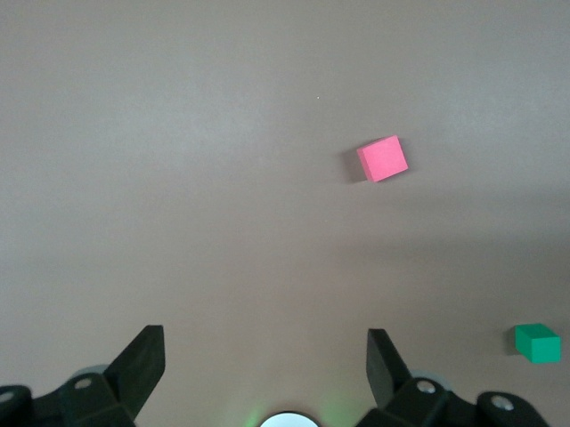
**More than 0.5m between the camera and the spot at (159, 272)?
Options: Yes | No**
Yes

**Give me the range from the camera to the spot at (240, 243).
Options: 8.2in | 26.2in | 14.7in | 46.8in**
26.2in

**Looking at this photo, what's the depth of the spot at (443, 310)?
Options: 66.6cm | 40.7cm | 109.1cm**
66.6cm

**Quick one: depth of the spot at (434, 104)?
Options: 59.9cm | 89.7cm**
59.9cm

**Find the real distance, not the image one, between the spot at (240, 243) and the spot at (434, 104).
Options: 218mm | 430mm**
430mm

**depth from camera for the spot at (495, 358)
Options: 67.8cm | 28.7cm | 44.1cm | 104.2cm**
67.8cm

